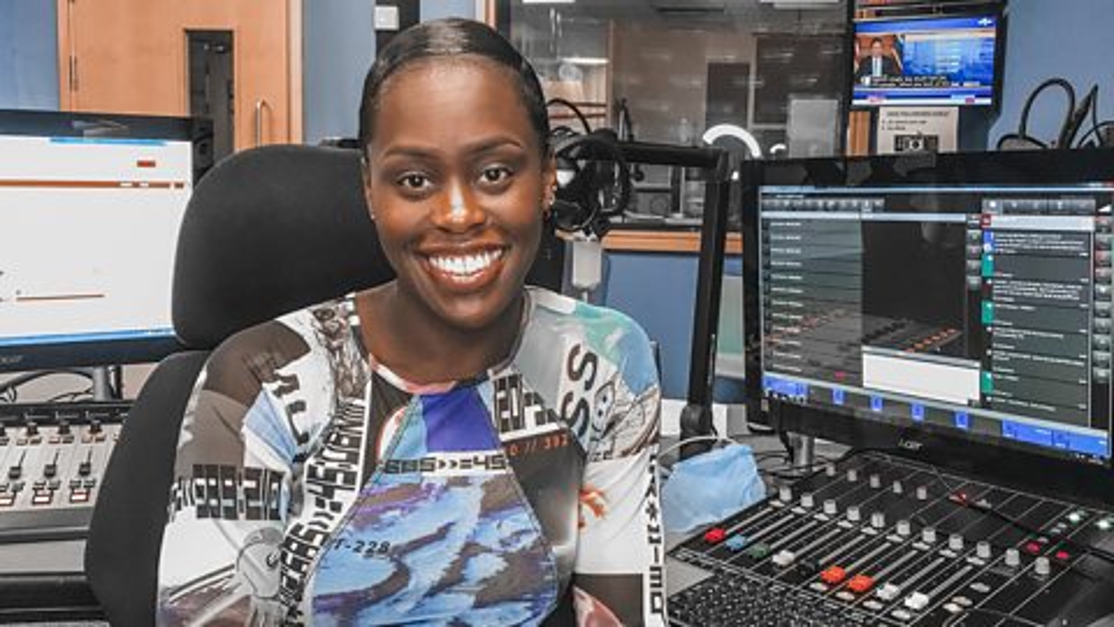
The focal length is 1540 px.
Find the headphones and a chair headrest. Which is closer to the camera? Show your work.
Headphones: pixel (590, 182), depth ≈ 190.0 cm
Chair headrest: pixel (272, 240), depth ≈ 156.5 cm
Depths: 156.5 < 190.0
Closer: chair headrest
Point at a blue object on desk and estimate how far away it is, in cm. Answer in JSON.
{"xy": [711, 488], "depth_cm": 178.0}
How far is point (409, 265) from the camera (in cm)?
141.7
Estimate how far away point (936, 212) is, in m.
1.684
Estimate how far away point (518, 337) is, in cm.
150.1
